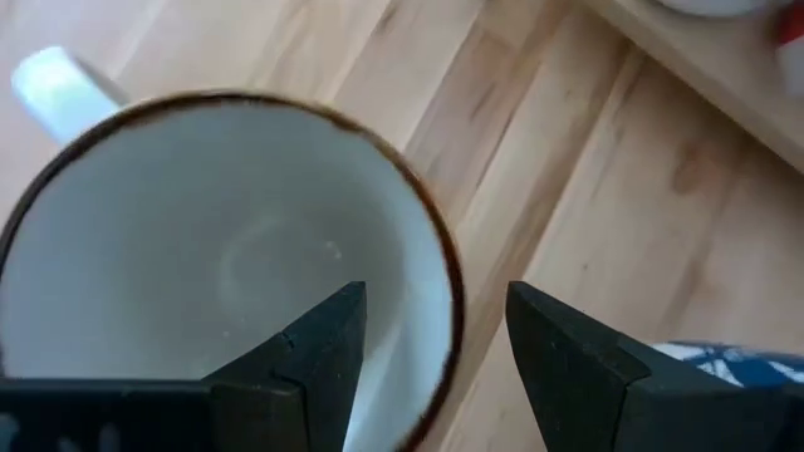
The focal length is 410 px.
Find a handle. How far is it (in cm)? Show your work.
Position in the image: (70, 98)
Edge pixels: (37, 117), (90, 67)
Span in the image = sqrt((90 - 37)^2 + (117 - 67)^2) = 73 px
True span: about 1.6 cm
Distance from the camera = focal length * true span / span in the image = 410 * 1.6 / 73 = 9.0 cm
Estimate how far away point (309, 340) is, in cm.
7.1
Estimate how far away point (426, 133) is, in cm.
21.3
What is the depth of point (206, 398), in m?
0.034
